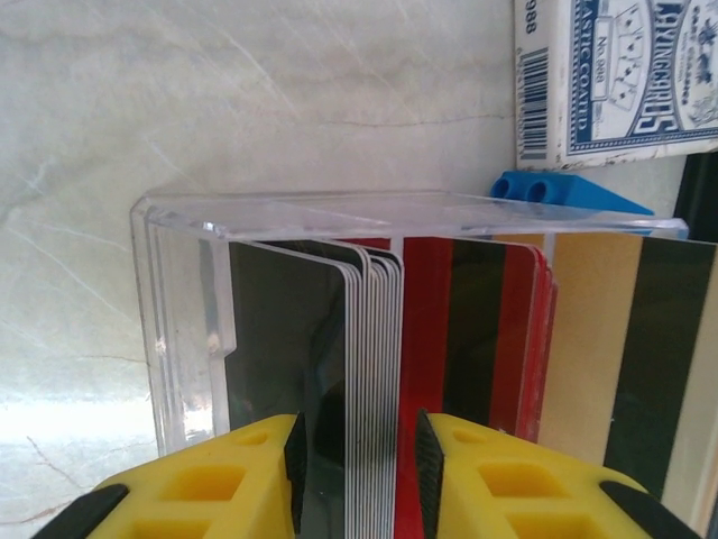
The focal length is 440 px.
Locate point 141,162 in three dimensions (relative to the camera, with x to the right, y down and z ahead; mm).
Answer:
(-54, -28, 112)

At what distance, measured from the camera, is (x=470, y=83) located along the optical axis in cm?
14.0

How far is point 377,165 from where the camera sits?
135 millimetres

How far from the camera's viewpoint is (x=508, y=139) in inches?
5.92

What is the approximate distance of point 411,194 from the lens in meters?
0.14

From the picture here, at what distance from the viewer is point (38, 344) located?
113 mm

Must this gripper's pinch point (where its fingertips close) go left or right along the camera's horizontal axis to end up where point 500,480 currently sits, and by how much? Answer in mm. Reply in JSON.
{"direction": "right", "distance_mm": 22}

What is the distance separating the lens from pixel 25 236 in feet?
0.35

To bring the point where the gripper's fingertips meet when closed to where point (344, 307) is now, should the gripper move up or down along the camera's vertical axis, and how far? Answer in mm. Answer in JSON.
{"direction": "up", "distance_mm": 29}

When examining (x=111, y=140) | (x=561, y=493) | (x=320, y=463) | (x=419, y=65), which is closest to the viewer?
(x=561, y=493)

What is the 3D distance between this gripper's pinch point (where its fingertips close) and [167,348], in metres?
0.07

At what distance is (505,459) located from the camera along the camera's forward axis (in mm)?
70

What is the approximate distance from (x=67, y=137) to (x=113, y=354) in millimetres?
57

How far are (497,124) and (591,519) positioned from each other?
12.4 cm

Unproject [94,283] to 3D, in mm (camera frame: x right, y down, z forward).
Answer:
(-68, 3, 114)

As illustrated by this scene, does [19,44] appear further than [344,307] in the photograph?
Yes

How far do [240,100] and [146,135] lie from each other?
26 millimetres

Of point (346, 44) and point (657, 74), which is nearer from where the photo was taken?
point (346, 44)

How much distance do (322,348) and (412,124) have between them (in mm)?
84

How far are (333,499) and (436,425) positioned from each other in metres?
0.03

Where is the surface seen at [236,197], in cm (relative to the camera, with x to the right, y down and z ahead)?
(-3.3, -2.1, 12.2)

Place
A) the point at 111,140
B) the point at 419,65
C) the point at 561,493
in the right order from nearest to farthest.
the point at 561,493 < the point at 111,140 < the point at 419,65

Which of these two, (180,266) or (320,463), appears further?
(180,266)

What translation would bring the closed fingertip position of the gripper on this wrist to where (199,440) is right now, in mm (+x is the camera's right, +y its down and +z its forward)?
(-49, 17, 42)

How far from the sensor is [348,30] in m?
0.12

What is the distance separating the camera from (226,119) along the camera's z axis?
0.12 m

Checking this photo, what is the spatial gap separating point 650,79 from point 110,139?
6.44 inches
